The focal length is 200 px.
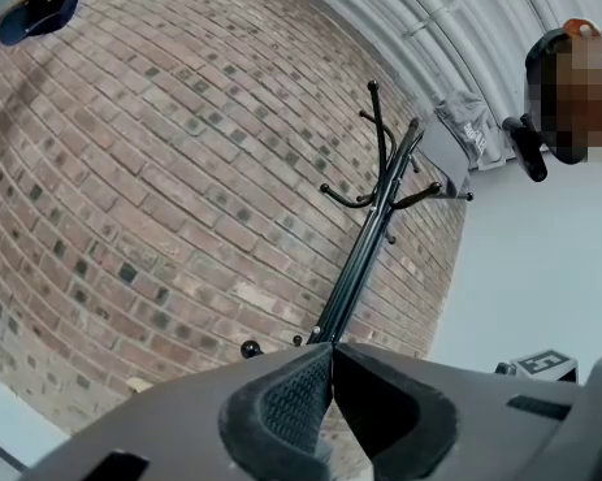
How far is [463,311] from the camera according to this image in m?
0.83

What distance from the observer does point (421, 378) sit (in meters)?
0.06

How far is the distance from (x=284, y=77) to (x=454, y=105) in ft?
1.96

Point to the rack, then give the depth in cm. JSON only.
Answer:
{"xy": [371, 213], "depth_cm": 36.0}

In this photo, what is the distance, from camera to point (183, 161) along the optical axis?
0.48 metres

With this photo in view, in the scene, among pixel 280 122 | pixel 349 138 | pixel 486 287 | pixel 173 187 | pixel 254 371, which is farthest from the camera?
pixel 486 287

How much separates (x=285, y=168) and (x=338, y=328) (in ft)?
1.59

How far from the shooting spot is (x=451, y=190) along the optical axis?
10.63 inches

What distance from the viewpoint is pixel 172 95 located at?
0.46m

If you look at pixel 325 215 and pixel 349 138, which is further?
pixel 349 138

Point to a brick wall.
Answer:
(135, 163)

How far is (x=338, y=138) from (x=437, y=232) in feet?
2.45

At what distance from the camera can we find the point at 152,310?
1.407 ft

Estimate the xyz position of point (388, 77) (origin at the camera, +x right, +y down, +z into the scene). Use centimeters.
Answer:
(46.1, -94.5, 86.6)

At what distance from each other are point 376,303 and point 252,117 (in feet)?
2.60

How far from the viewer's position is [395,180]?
373mm

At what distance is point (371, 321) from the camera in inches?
27.47

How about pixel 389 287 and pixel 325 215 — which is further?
pixel 389 287

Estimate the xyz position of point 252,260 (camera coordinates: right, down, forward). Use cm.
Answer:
(-13.3, 5.5, 54.1)
